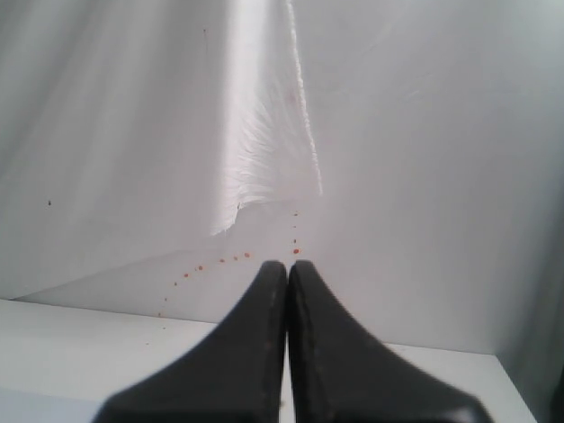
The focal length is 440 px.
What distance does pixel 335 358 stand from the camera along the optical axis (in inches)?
2.77

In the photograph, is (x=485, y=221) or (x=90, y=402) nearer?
(x=90, y=402)

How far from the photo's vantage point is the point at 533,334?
2.326 ft

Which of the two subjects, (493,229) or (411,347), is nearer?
(493,229)

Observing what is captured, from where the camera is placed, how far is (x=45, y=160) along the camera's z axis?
706 mm

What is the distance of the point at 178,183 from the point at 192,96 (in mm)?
136

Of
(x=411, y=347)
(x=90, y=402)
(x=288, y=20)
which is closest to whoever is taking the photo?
(x=90, y=402)

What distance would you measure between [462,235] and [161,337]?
487mm

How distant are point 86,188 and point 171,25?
0.947ft

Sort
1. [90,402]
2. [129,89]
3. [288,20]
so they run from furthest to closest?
[129,89], [288,20], [90,402]

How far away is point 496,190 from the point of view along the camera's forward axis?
651 millimetres

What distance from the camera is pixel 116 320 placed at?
0.742 metres

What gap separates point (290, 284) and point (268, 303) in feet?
0.041

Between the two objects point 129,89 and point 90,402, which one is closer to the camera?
point 90,402

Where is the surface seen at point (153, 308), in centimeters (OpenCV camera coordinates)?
(-21.8, 16.4, 76.4)

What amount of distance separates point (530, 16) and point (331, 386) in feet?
2.217

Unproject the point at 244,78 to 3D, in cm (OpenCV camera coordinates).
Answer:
(-5.4, -19.1, 63.2)

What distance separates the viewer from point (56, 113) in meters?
0.683

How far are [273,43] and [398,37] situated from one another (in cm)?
17.4

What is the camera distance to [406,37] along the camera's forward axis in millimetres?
606

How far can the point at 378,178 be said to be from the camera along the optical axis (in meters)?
0.663

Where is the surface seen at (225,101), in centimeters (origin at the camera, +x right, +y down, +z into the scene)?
(-8.2, -16.0, 63.6)

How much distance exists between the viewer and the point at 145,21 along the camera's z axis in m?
0.628
